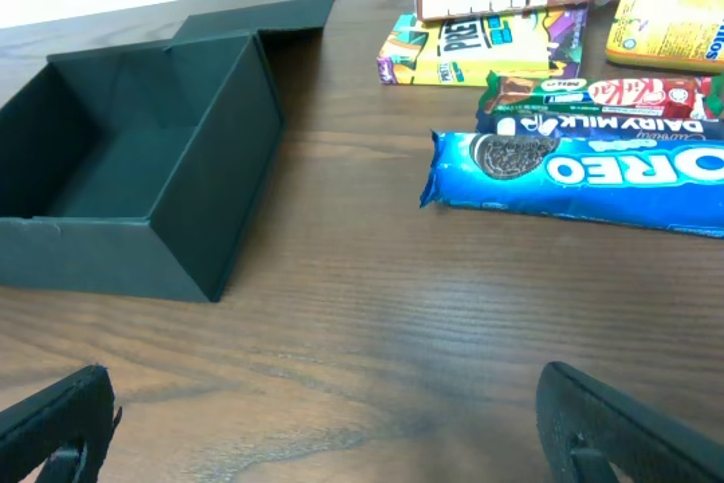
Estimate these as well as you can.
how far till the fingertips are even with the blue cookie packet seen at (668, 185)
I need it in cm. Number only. 13.3
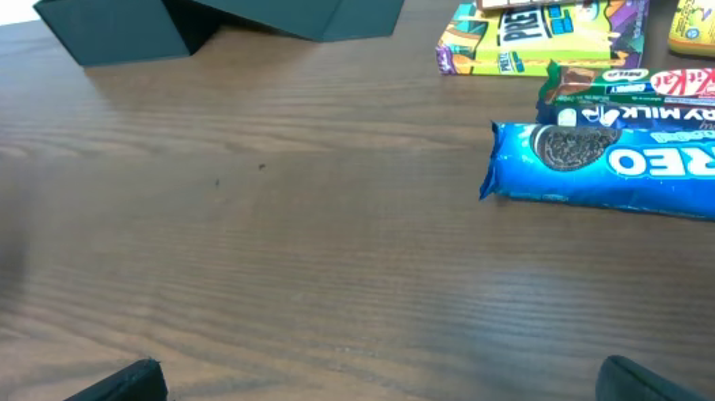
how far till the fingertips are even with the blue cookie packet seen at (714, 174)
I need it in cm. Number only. 13.6
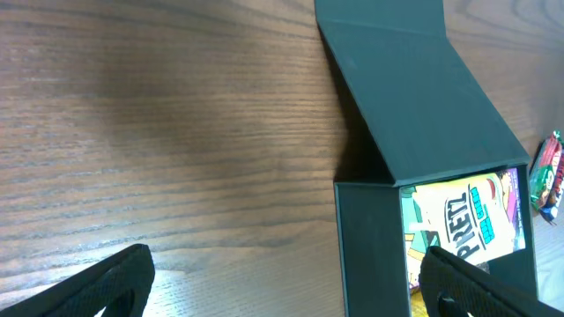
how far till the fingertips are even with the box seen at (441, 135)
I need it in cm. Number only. 17.3
